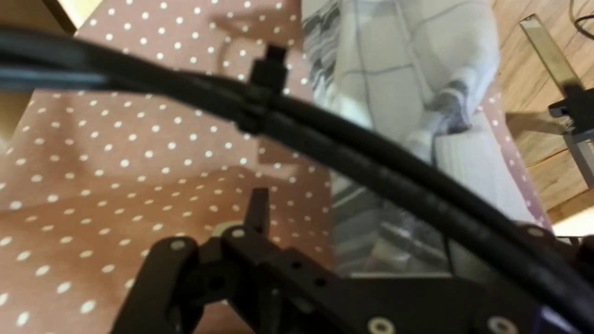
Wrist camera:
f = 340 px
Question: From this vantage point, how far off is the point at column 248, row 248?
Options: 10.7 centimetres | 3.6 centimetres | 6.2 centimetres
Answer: 10.7 centimetres

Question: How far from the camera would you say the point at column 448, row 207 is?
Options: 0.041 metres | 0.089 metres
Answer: 0.089 metres

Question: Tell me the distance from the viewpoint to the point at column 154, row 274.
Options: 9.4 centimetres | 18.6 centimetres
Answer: 9.4 centimetres

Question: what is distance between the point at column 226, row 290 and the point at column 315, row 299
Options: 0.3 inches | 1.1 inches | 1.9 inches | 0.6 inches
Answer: 1.9 inches

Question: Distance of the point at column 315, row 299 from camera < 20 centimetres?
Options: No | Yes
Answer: Yes

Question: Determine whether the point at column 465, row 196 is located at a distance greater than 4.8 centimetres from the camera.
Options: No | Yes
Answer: Yes

